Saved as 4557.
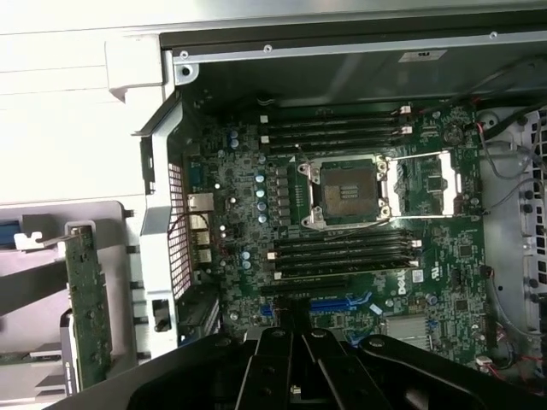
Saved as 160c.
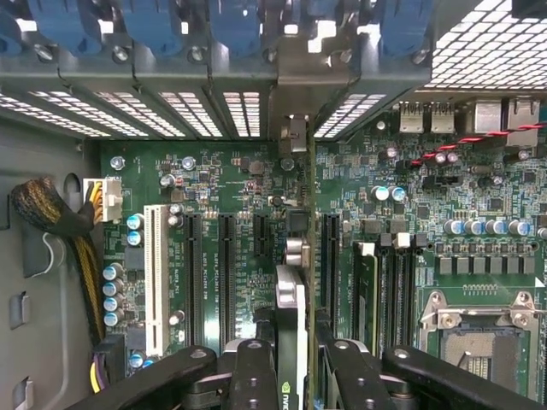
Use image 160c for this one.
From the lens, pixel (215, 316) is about 0.203 m away.
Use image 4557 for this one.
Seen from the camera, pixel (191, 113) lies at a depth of 0.250 m.
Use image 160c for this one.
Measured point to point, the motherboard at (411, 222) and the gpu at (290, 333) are 0.117 m apart.
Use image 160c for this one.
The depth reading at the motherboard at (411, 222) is 0.205 m.
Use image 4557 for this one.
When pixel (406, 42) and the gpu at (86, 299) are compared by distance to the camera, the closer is pixel (406, 42).
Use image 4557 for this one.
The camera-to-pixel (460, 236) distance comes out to 0.357 m.
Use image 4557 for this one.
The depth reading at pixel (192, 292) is 0.309 m.
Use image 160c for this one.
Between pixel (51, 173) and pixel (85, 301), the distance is 0.077 m.
